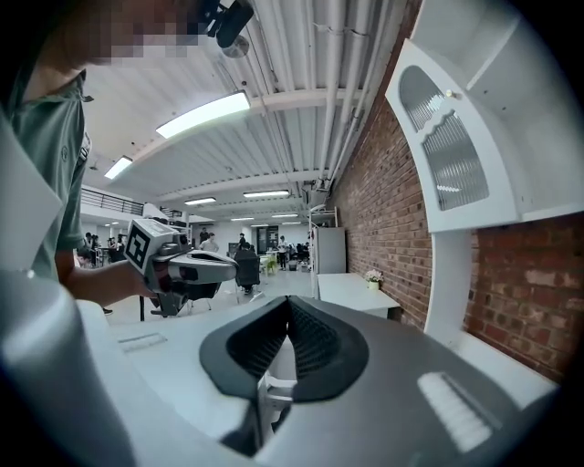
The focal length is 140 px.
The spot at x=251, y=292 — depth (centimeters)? Roughly 324.6 centimeters.
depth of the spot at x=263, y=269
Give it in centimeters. Roughly 469.8 centimeters.
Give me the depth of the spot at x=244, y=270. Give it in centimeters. Roughly 265.6 centimeters.
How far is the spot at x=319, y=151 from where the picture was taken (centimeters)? Roughly 237.3 centimeters.
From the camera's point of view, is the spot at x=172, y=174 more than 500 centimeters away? No.
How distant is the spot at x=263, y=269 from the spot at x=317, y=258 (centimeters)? Roughly 283.1 centimeters.
